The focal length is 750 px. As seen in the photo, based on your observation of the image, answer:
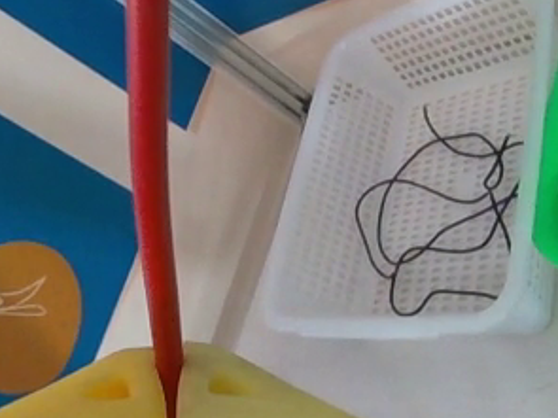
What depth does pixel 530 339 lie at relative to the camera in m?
0.639

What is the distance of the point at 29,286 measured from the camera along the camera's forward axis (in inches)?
31.42

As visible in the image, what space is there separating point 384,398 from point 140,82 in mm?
673

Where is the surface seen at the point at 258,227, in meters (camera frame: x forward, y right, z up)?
(0.985, -0.029, -0.023)

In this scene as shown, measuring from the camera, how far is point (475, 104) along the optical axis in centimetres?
78.6

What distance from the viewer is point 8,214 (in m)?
0.785

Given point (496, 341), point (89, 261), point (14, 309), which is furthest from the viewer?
point (89, 261)

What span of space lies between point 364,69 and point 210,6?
0.746 feet

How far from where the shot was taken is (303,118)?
1060 millimetres

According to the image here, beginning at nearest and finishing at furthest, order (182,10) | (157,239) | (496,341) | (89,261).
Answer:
(157,239) → (496,341) → (89,261) → (182,10)

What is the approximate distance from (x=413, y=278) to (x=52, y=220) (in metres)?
0.390

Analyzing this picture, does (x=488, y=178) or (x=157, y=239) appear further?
(x=488, y=178)

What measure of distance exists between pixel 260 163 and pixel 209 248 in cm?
14.6

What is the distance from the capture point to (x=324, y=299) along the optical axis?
0.754 metres

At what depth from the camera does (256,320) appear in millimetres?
887

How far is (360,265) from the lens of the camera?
786 mm

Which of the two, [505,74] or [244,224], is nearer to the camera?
[505,74]

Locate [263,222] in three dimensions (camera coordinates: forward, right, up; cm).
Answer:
(98.4, -2.2, -1.6)

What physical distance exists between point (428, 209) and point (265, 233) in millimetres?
263

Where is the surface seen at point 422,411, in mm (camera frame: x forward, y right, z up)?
(676, 118, -169)

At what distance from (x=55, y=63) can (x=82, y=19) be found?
0.067 m

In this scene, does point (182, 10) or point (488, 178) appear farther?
point (182, 10)

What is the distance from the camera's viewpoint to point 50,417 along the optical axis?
7.4 centimetres
